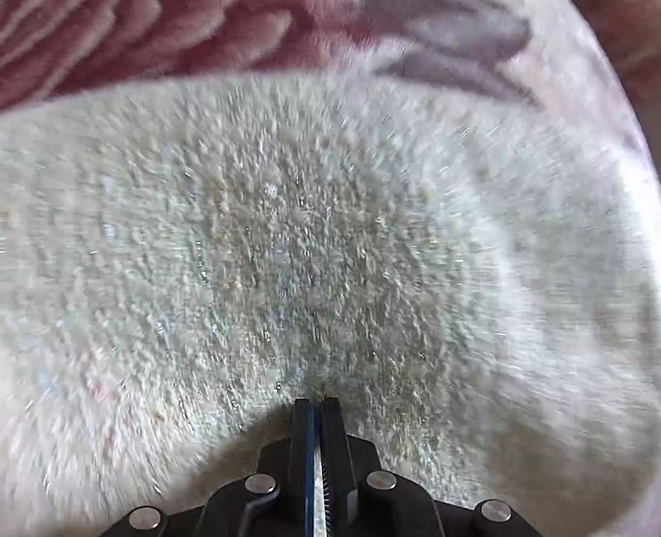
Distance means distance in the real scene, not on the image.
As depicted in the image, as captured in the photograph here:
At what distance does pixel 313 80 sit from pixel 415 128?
0.158ft

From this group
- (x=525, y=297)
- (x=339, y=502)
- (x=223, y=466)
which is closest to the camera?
(x=339, y=502)

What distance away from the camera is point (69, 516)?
0.079m

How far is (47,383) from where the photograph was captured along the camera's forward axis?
92mm

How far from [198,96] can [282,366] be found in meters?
0.110

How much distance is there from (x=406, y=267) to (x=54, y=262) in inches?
4.94

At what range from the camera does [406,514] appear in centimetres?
5.5

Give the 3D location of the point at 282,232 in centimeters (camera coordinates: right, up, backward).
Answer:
(-1.6, 1.2, -12.4)

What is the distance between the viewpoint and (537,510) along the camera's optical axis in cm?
11.4

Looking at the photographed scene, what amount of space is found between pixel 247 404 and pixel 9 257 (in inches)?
4.13

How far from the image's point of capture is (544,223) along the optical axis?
0.498ft

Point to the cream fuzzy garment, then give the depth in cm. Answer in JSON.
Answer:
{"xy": [245, 277], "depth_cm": 11.8}

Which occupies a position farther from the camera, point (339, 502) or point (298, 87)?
point (298, 87)

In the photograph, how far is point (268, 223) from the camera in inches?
4.89

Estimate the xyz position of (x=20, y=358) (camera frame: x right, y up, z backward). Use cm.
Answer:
(-10.7, -2.8, -9.1)

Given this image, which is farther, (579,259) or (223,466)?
(579,259)

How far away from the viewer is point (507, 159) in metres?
0.155

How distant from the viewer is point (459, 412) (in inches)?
4.68
